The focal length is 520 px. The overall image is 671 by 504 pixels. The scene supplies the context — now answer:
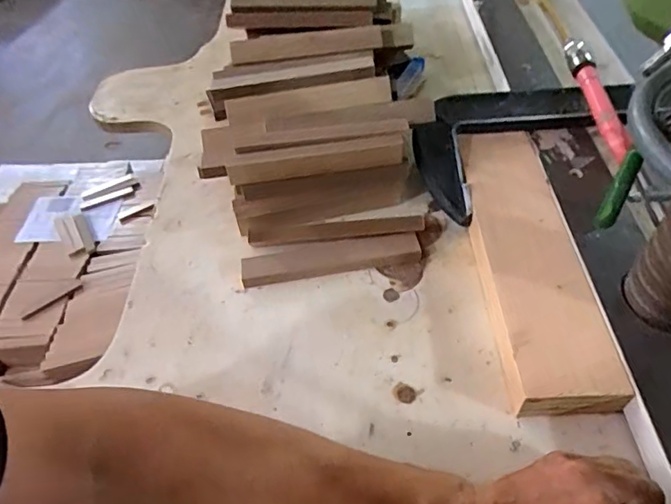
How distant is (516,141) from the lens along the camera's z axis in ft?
1.90

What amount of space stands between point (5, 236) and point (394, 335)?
70.40 inches

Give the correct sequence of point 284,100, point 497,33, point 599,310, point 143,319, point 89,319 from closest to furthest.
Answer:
point 599,310 < point 143,319 < point 284,100 < point 497,33 < point 89,319

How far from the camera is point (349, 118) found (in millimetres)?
544

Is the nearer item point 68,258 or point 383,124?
point 383,124

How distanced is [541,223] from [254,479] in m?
0.35

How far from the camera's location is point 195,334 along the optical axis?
0.49 meters

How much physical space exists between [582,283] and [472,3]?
544 mm

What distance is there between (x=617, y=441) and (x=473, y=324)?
0.463 ft

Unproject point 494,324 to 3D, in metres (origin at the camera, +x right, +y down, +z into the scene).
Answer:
(0.140, 0.064, 0.456)

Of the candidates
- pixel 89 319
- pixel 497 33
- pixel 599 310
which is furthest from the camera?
pixel 89 319

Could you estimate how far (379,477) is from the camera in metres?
0.33

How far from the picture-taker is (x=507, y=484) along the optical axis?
12.97 inches

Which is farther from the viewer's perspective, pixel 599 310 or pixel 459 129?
pixel 459 129

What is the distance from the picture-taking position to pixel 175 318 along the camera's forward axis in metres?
0.50

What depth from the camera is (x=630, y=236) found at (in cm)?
48.1

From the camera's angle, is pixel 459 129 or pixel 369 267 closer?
pixel 369 267

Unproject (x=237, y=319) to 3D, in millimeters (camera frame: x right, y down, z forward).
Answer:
(-93, 64, 491)

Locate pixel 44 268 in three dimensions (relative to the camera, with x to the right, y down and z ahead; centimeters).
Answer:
(-91.4, 5.2, 163.6)

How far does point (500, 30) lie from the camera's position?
0.78 m

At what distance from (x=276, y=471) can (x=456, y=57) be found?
66.4 cm

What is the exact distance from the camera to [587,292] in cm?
44.3

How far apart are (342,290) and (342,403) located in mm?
113
